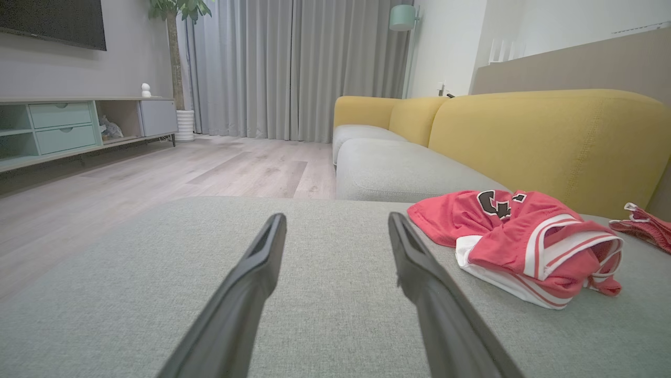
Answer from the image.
Estimate depth: the spot at pixel 588,151. Give it in inches. Leave out the unit.
26.6
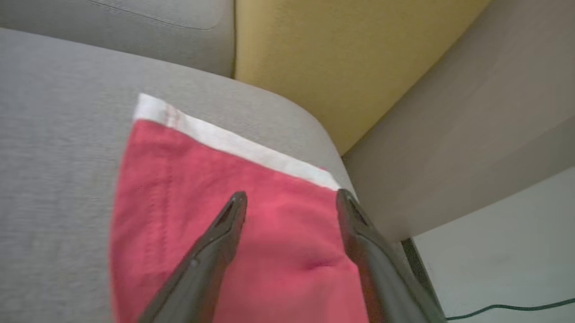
Estimate depth: the spot at pixel 64,91. Give it in inches. Leave out the unit.
6.4
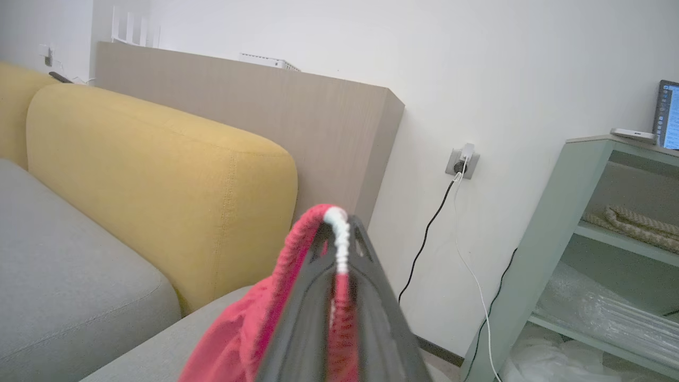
Estimate depth: the spot at pixel 149,90. Give it in inches. Leave out the unit.
40.8
